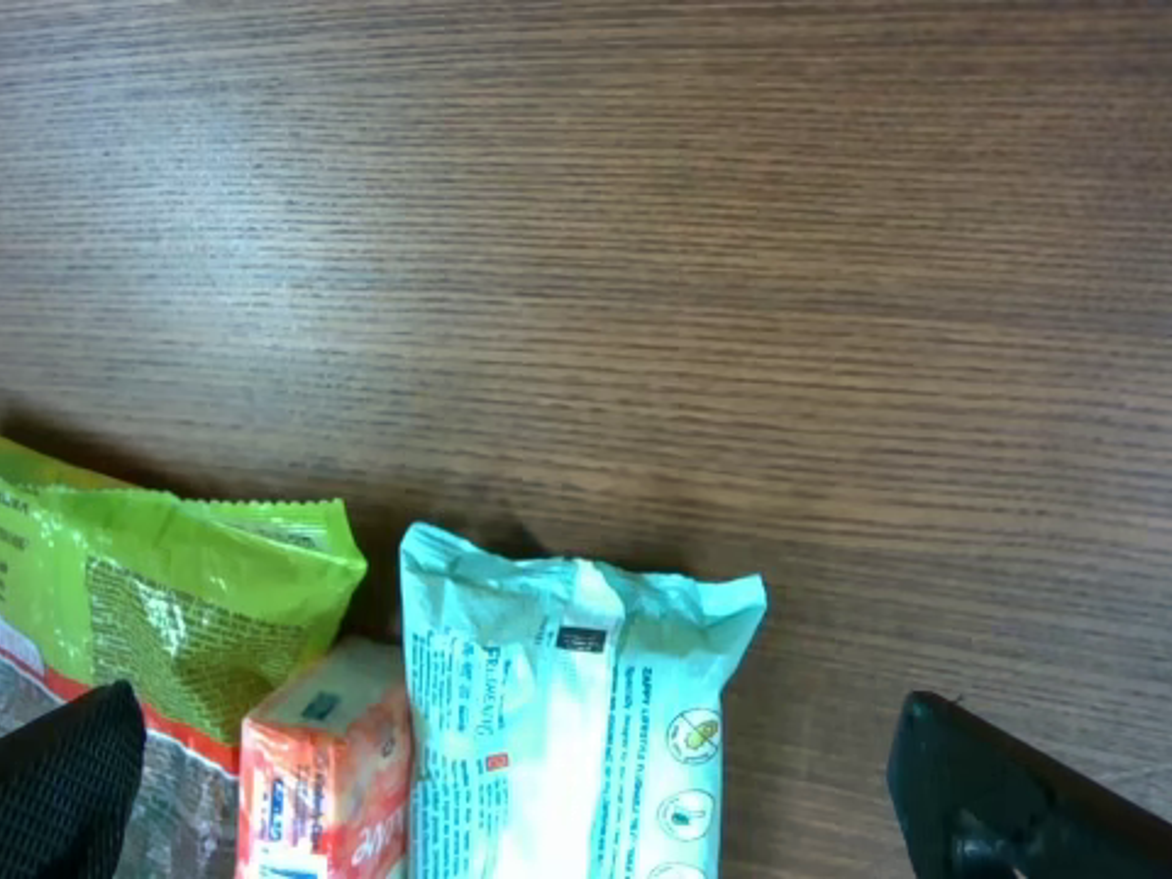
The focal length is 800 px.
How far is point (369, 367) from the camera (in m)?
0.201
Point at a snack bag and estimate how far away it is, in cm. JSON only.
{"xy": [323, 736], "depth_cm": 16.1}
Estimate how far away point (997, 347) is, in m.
0.166
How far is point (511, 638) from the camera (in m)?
0.168
